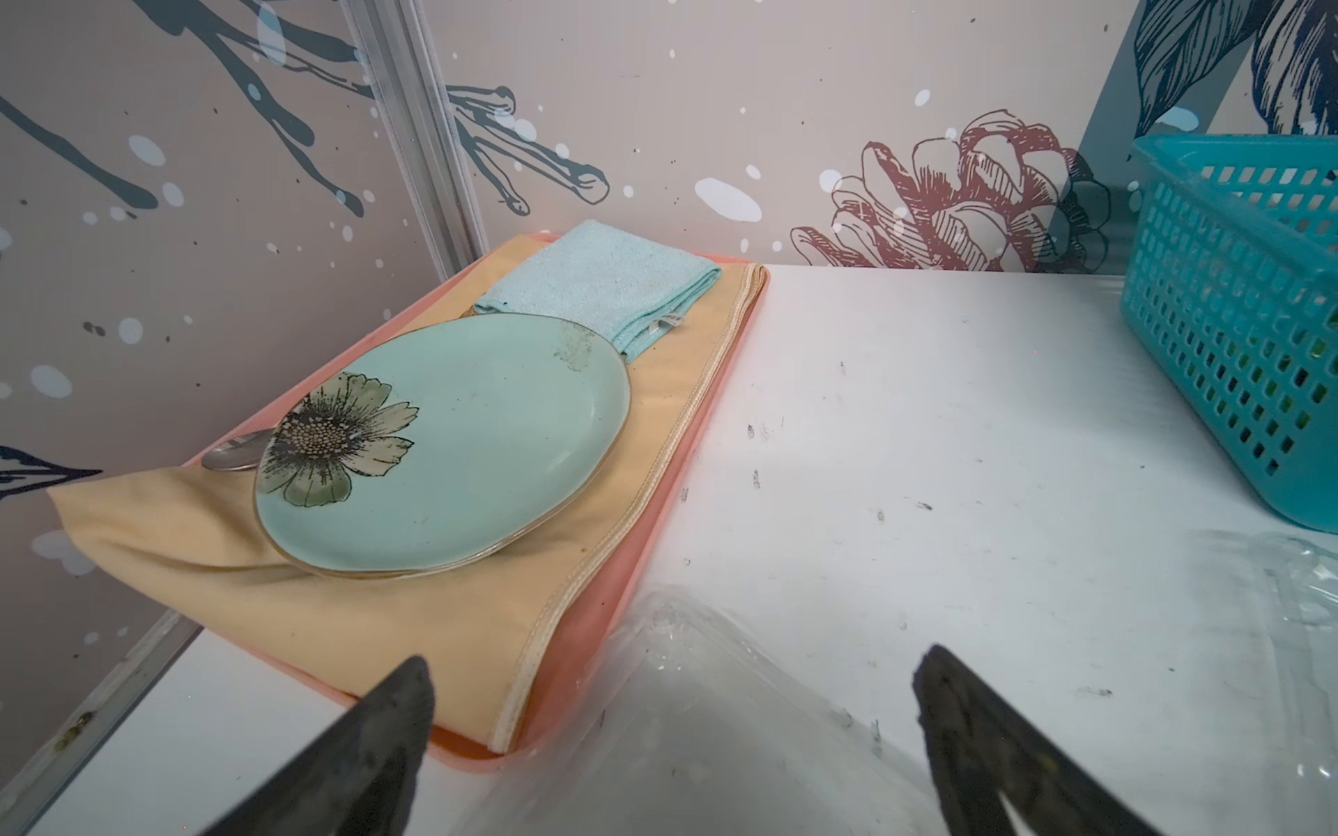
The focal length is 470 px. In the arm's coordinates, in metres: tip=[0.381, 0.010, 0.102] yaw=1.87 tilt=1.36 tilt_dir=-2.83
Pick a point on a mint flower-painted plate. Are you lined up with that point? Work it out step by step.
Mint flower-painted plate: at (443, 445)
Where the gripper would land if it went straight down: (677, 808)
Offset right in the image ≈ -0.126 m
Offset up in the image ≈ 0.148 m
Image right, in the arm's axes = (cos(yaw), sin(yaw)) = (cos(1.87), sin(1.87)) = (-0.295, 0.956)
Image up, in the arm's axes = (-sin(yaw), cos(yaw)) = (-0.956, -0.295)
Move = offset right * image right + offset up * image up = -0.126 * (-0.295, 0.956) + 0.148 * (-0.956, -0.295) = (-0.104, -0.164) m
Goal = tip + move = (0.381, 0.010) + (-0.104, -0.164) = (0.277, -0.154) m
Length of the move = sqrt((-0.104)^2 + (-0.164)^2) = 0.194 m
Lined up (within 0.02 m)? 0.194 >= 0.02, so no
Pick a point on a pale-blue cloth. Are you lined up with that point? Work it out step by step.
Pale-blue cloth: at (606, 280)
Where the gripper would land if it went straight down: (677, 808)
Offset right in the image ≈ -0.051 m
Offset up in the image ≈ 0.316 m
Image right, in the arm's axes = (cos(yaw), sin(yaw)) = (cos(1.87), sin(1.87)) = (-0.295, 0.956)
Image up, in the arm's axes = (-sin(yaw), cos(yaw)) = (-0.956, -0.295)
Move = offset right * image right + offset up * image up = -0.051 * (-0.295, 0.956) + 0.316 * (-0.956, -0.295) = (-0.287, -0.142) m
Goal = tip + move = (0.381, 0.010) + (-0.287, -0.142) = (0.094, -0.132) m
Length of the move = sqrt((-0.287)^2 + (-0.142)^2) = 0.320 m
Lined up (within 0.02 m)? 0.320 >= 0.02, so no
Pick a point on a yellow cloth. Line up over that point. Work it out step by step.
Yellow cloth: at (164, 527)
Where the gripper would land if it went straight down: (677, 808)
Offset right in the image ≈ -0.237 m
Offset up in the image ≈ 0.095 m
Image right, in the arm's axes = (cos(yaw), sin(yaw)) = (cos(1.87), sin(1.87)) = (-0.295, 0.956)
Image up, in the arm's axes = (-sin(yaw), cos(yaw)) = (-0.956, -0.295)
Move = offset right * image right + offset up * image up = -0.237 * (-0.295, 0.956) + 0.095 * (-0.956, -0.295) = (-0.021, -0.255) m
Goal = tip + move = (0.381, 0.010) + (-0.021, -0.255) = (0.360, -0.245) m
Length of the move = sqrt((-0.021)^2 + (-0.255)^2) = 0.256 m
Already lined up (within 0.02 m)? 0.256 >= 0.02, so no
